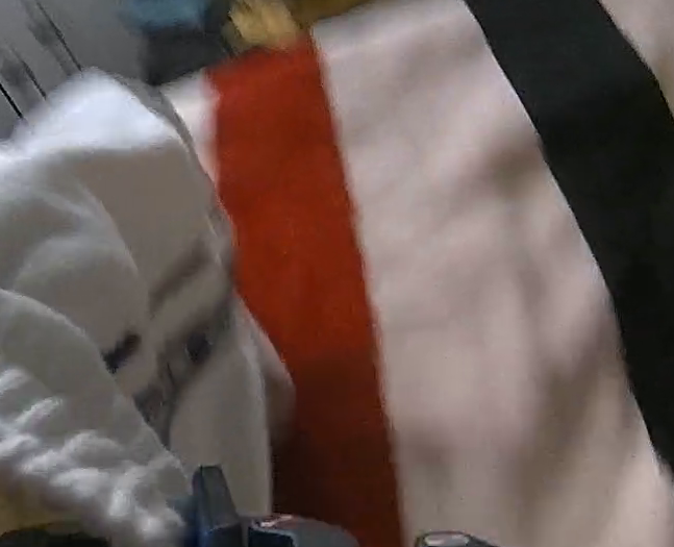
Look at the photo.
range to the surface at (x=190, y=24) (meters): 1.304
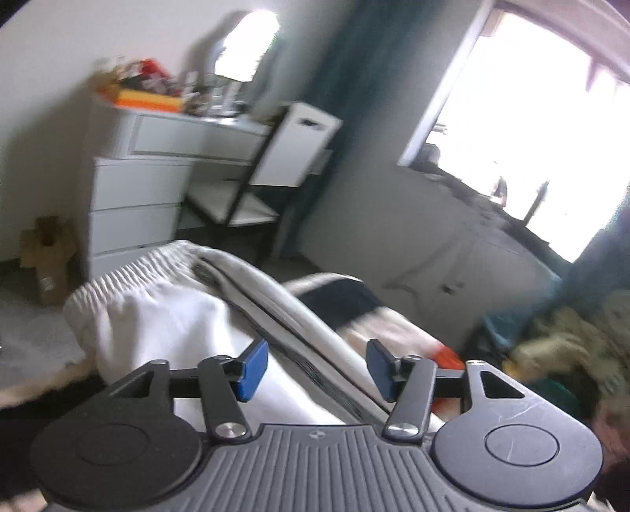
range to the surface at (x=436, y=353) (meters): 0.491
